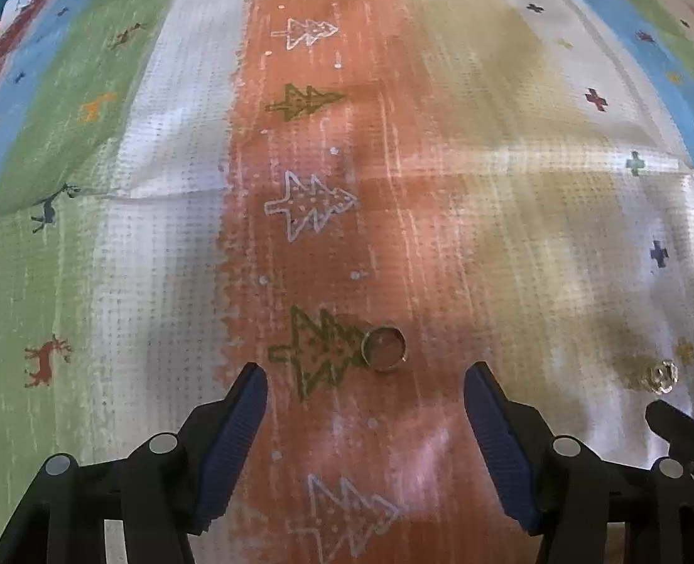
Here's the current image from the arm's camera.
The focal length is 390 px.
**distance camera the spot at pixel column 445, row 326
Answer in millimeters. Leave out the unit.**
156

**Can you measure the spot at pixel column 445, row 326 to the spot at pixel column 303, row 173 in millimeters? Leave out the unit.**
96

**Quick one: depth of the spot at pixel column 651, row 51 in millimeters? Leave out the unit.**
234

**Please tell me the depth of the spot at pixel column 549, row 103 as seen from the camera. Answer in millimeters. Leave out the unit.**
193

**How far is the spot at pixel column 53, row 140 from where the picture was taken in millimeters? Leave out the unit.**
184

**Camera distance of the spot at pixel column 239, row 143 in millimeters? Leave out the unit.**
182

